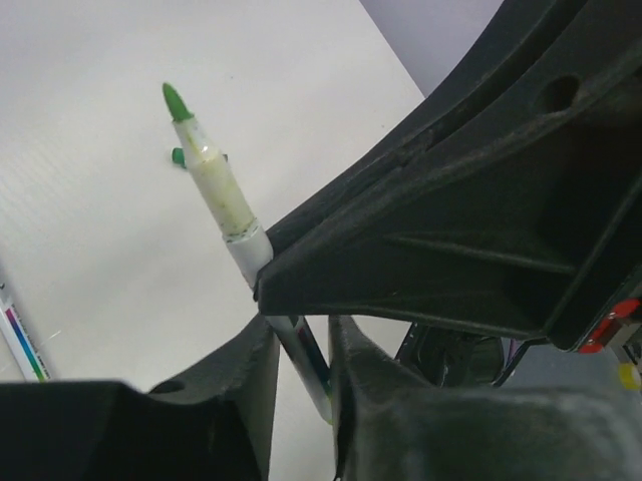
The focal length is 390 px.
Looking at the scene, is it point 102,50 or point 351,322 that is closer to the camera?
point 351,322

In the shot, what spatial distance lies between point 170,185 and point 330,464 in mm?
245

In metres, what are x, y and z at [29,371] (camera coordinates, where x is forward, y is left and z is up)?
(0.201, 0.155, -0.066)

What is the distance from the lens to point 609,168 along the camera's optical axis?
0.083 metres

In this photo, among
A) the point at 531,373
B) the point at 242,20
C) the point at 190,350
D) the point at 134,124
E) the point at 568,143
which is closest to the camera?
the point at 568,143

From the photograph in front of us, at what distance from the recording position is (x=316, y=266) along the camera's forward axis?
95mm

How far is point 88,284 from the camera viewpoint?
234 millimetres

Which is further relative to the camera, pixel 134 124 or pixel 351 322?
pixel 134 124

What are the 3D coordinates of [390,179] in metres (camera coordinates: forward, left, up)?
(0.092, -0.015, 0.015)

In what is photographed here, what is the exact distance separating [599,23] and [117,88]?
301 millimetres

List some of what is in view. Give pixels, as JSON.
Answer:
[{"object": "small green cap", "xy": [179, 156]}]

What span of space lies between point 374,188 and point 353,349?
39 millimetres

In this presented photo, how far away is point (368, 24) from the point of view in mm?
533

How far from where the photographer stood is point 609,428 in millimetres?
31

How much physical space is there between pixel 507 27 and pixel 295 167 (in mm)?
285

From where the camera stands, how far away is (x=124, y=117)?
27.9 centimetres

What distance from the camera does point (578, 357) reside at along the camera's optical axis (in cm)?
61.4

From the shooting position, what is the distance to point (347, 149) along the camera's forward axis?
0.425 meters
